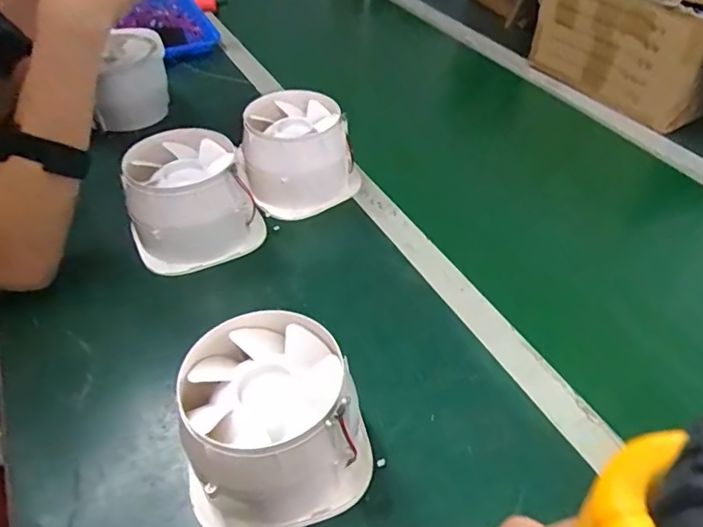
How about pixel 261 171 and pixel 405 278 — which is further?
pixel 261 171

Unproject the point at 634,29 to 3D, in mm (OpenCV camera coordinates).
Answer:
(408, -339, 757)

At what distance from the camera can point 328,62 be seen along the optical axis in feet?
5.04

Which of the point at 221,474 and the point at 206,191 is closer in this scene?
the point at 221,474

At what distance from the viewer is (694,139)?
2.669 feet

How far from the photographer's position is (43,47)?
2.265ft

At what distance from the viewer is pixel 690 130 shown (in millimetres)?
811

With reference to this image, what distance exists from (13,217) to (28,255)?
0.130 ft

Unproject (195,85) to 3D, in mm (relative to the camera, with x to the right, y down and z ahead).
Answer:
(-295, -338, 1052)

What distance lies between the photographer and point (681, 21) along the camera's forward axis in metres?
0.71

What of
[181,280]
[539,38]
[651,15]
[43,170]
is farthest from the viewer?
[539,38]

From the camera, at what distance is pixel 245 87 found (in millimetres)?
1092

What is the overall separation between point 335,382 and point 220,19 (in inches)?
43.62

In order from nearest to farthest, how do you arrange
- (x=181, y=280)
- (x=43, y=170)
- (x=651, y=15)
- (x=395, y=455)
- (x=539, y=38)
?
(x=395, y=455)
(x=43, y=170)
(x=181, y=280)
(x=651, y=15)
(x=539, y=38)

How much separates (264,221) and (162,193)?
4.84 inches

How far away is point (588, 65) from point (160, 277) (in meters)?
0.72

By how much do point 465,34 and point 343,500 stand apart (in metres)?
0.89

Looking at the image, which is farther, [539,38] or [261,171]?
[539,38]

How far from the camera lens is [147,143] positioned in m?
0.62

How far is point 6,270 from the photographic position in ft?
1.84

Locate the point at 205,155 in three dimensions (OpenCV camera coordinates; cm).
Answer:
(-16.3, -12.0, 61.9)

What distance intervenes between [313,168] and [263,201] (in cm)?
7.4

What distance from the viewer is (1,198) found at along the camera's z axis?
54.3 cm
